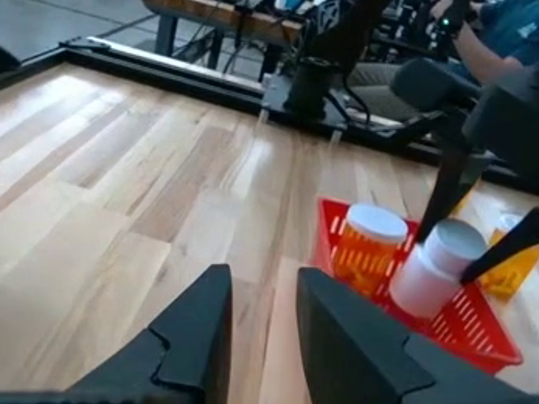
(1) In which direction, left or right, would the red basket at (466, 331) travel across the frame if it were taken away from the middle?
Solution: right
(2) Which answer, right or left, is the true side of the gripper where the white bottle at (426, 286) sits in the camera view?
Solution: right
